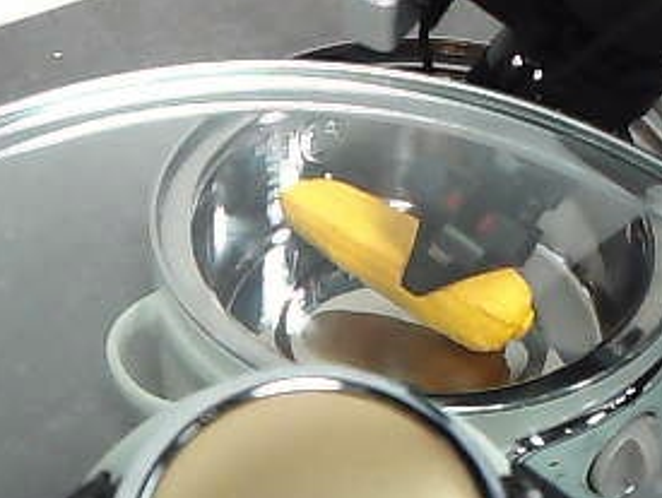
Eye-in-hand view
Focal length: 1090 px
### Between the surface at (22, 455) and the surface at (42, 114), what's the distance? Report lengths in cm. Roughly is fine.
roughly 7 centimeters

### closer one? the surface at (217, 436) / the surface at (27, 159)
the surface at (217, 436)

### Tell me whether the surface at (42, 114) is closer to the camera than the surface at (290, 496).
no

